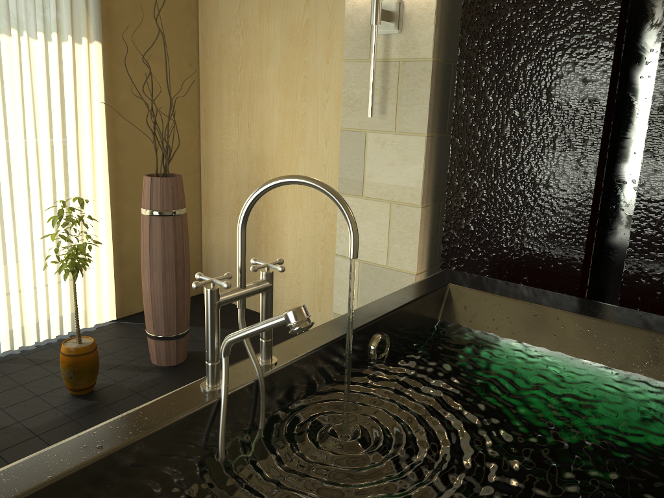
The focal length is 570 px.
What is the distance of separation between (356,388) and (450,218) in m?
1.17

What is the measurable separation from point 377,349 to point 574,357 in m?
0.60

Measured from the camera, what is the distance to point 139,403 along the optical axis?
8.51 feet

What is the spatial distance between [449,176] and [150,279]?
1.51 meters

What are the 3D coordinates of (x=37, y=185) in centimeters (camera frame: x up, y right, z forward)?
(29, -153, 299)

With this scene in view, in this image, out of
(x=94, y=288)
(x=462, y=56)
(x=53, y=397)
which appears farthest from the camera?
(x=94, y=288)

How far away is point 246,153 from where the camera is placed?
141 inches

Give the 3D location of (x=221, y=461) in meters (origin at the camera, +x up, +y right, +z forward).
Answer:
(-0.45, -0.22, 1.17)

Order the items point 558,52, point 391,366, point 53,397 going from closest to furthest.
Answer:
1. point 391,366
2. point 558,52
3. point 53,397

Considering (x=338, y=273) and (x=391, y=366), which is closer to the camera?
(x=391, y=366)

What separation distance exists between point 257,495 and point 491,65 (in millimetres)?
1823

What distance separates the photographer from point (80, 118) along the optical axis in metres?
3.10

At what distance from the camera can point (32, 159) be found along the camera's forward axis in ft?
9.66

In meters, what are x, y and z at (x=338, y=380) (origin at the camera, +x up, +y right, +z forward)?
(-0.38, 0.02, 1.53)

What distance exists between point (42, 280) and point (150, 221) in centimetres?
83

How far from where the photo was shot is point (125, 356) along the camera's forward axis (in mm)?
3054

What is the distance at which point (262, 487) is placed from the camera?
3.60 feet

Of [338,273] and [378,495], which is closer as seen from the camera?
[378,495]

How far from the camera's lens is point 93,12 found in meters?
3.07

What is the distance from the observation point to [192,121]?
3.75 meters

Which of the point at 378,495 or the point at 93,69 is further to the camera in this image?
the point at 93,69

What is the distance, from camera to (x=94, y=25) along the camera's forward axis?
10.1 ft

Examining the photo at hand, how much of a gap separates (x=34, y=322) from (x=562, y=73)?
2.86m
